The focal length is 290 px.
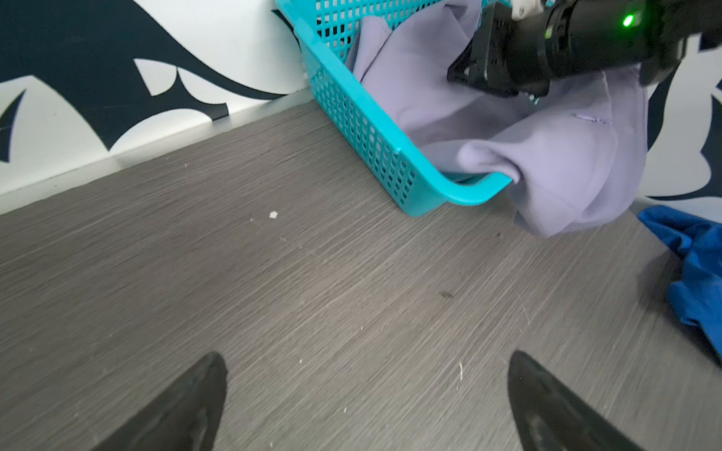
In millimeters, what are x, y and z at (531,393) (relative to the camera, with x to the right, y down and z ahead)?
(47, 43, 84)

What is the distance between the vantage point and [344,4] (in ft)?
1.03

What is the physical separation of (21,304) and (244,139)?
0.690ft

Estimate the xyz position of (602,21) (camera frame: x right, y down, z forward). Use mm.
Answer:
(158, -126, 185)

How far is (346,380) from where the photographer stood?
23.6 cm

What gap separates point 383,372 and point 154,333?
17.7 cm

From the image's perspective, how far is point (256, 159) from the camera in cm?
30.7

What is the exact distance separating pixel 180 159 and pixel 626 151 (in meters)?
0.40

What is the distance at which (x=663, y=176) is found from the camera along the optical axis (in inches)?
15.83

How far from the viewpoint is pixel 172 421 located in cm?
7.6

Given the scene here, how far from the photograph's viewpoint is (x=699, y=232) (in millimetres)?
363

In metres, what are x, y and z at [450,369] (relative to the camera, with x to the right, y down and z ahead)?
(0.076, 0.114, 0.257)

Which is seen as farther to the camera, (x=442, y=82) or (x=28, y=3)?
(x=442, y=82)

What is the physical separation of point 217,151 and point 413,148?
0.691ft

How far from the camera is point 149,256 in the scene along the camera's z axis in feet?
0.80

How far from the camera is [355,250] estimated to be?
0.28 metres

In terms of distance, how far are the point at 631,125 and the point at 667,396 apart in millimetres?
248

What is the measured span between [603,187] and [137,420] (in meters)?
0.30

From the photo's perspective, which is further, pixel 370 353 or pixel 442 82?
pixel 442 82

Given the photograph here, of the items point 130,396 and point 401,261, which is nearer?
point 130,396

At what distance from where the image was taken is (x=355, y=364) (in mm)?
242
